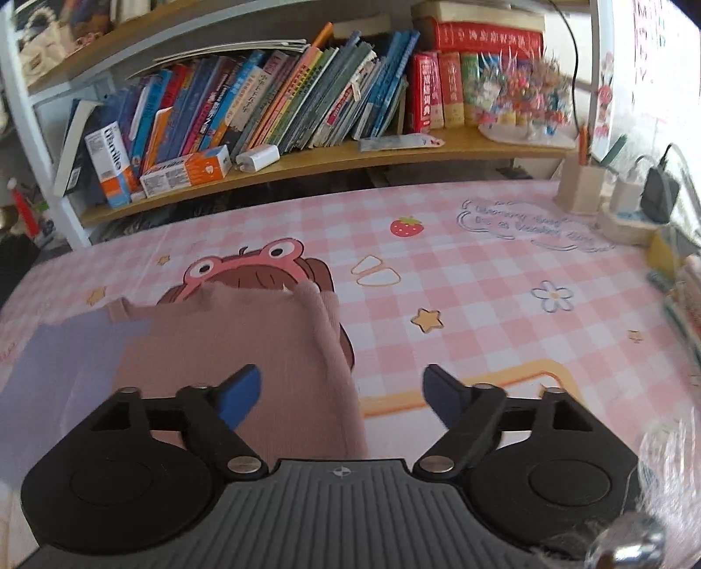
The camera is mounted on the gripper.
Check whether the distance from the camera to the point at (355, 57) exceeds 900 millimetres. no
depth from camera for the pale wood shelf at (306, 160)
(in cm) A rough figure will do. 46 centimetres
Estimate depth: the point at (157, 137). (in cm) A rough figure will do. 44 centimetres
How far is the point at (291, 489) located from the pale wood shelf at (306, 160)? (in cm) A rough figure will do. 47 centimetres
